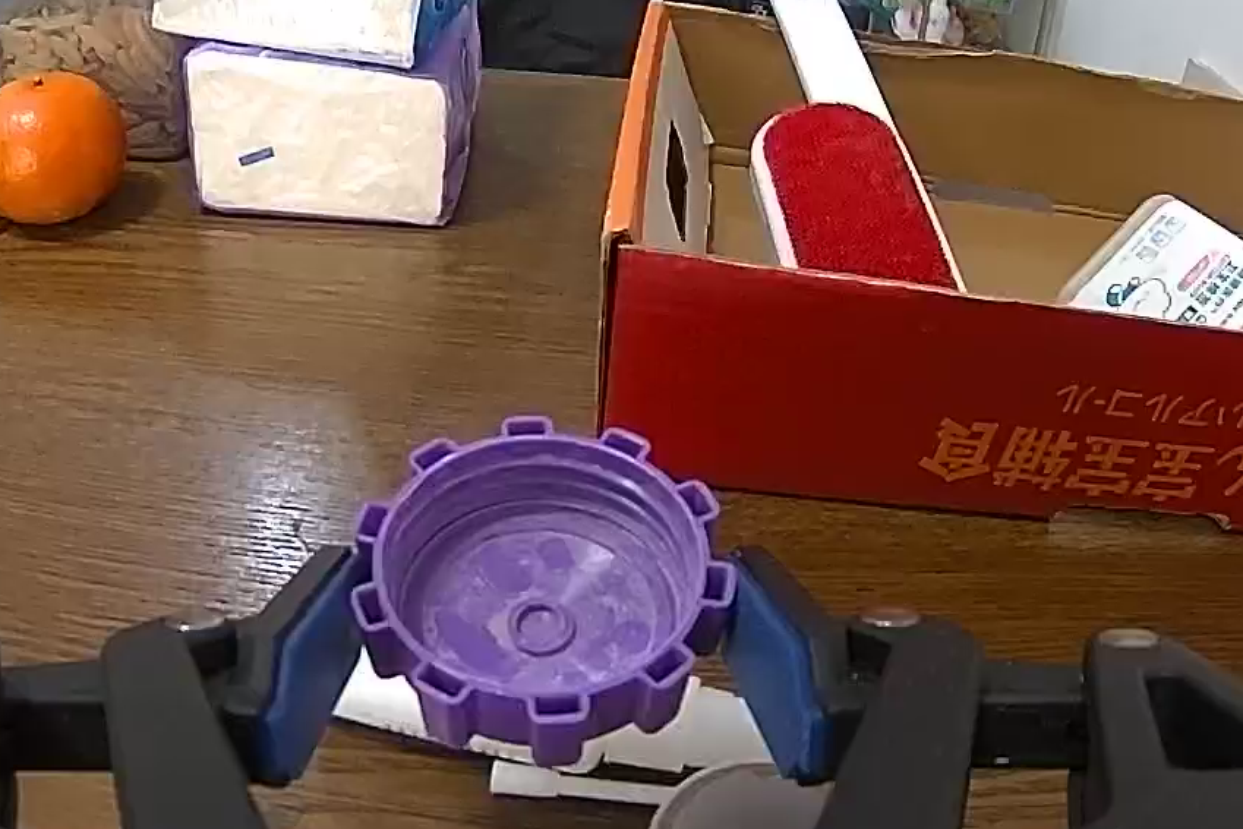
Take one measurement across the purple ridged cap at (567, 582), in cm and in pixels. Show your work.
Real span ≈ 4.6 cm
Edges: (366, 643), (710, 540)
Apparent span = √((710 - 366)² + (643 - 540)²) = 359 px
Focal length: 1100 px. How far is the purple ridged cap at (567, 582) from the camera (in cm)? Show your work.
Distance = focal length × real span / apparent span = 1100 × 4.6 / 359 = 14.1 cm
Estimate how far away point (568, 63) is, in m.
1.658
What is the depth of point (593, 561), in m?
0.153
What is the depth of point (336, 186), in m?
0.401
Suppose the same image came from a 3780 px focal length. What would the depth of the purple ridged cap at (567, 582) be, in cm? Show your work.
Distance = focal length × real span / apparent span = 3780 × 4.6 / 359 = 48.4 cm
